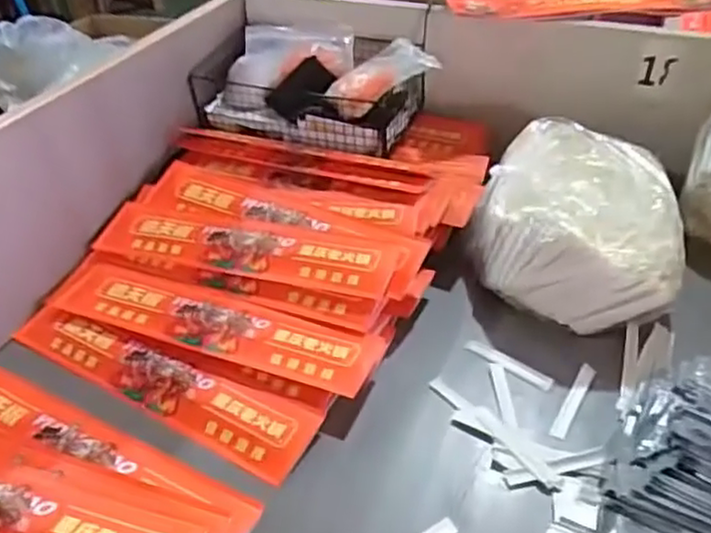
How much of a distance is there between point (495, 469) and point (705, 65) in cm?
52.7

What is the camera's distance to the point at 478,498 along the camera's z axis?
524 mm

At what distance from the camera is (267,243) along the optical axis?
27.15 inches

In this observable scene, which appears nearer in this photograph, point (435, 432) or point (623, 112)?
point (435, 432)

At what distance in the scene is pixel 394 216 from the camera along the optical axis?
70.1cm

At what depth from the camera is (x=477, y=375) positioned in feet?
2.034

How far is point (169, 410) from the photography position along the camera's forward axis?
59.6 cm

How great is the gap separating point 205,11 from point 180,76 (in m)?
0.094

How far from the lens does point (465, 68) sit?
86.3 cm

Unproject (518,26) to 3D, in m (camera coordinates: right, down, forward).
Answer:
(0.201, -0.297, 0.824)

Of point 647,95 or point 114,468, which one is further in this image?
point 647,95

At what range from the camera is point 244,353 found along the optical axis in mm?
619

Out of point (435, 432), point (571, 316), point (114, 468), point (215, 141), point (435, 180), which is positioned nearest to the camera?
point (114, 468)

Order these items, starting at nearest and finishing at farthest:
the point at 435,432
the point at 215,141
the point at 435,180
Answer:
the point at 435,432, the point at 435,180, the point at 215,141

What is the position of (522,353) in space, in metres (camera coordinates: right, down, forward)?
(0.161, 0.084, 0.642)

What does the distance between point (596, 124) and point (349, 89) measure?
0.310 metres

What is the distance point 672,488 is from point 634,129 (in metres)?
0.505

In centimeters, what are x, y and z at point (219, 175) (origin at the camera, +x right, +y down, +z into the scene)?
(-16.0, -10.7, 78.3)

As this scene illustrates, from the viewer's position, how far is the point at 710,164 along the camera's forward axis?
726 mm

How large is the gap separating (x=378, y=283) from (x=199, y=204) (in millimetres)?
242

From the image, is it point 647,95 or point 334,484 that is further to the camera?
point 647,95

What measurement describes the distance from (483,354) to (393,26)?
1.483ft

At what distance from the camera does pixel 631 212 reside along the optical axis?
662 mm
